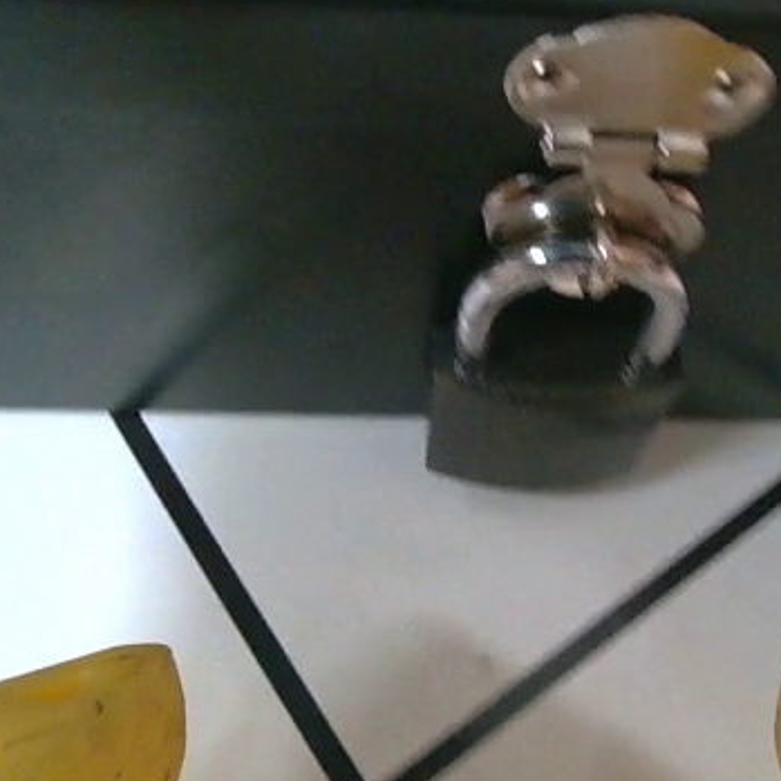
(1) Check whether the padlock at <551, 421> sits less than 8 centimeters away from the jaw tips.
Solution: yes
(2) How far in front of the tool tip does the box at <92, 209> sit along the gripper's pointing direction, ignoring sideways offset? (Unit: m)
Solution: roughly 0.023 meters
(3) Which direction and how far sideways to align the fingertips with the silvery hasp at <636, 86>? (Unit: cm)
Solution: right: 1.3 centimeters
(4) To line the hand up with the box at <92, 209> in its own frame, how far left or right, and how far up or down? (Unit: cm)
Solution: left: 4.1 centimeters, up: 4.6 centimeters
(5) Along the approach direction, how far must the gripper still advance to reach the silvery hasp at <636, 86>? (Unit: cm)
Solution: roughly 1.0 centimeters
